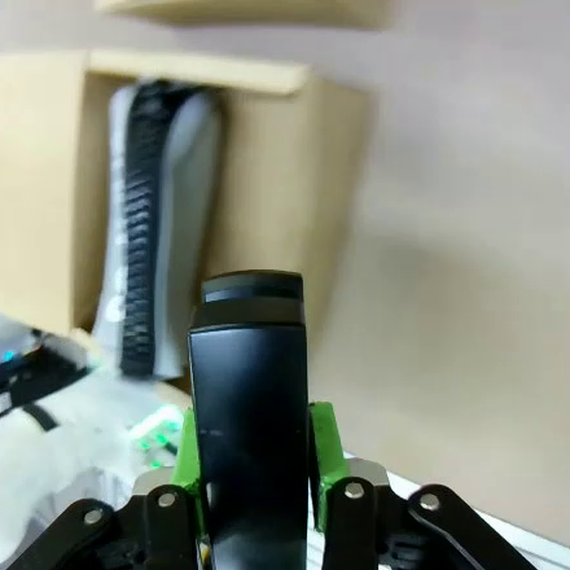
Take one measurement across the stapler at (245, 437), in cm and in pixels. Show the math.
True size ≈ 2.7 cm
Edges: (197, 439), (307, 435)
Size in the image = √((307 - 197)² + (439 - 435)²) = 110 px
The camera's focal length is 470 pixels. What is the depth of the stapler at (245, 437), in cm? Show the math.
Depth = focal length × true size / size in the image = 470 × 2.7 / 110 = 11.5 cm
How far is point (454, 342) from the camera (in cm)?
29.6
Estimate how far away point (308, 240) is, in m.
0.27
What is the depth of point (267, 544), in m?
0.12
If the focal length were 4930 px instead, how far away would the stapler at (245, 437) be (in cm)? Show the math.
Depth = focal length × true size / size in the image = 4930 × 2.7 / 110 = 121.0 cm
